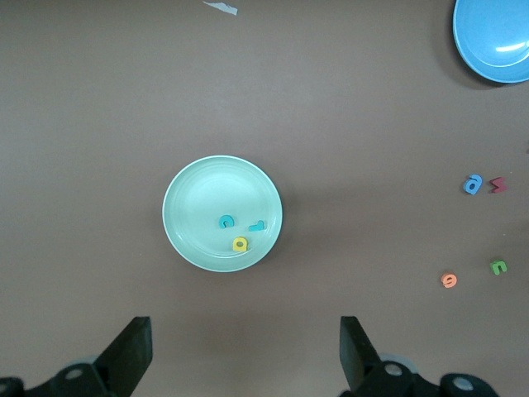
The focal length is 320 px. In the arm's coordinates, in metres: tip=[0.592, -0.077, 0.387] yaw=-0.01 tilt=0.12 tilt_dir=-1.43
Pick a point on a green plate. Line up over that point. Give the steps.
Green plate: at (217, 186)
Where the gripper would land: (256, 191)
Gap right in the picture ≈ -0.066 m
Gap up in the picture ≈ 0.009 m
Picture right, in the arm's axes = (cos(yaw), sin(yaw)) = (cos(-0.01), sin(-0.01)) = (1.000, -0.010)
Picture up, in the arm's axes = (-sin(yaw), cos(yaw)) = (0.010, 1.000)
Move = gap right × picture right + gap up × picture up = -0.066 × (1.000, -0.010) + 0.009 × (0.010, 1.000) = (-0.066, 0.010) m
New position = tip + move = (0.592, -0.077) + (-0.066, 0.010) = (0.526, -0.067) m
Distance to move = √((-0.066)² + 0.010²) = 0.067 m
Lined up already (within 0.02 m)? 0.067 ≥ 0.02, so no
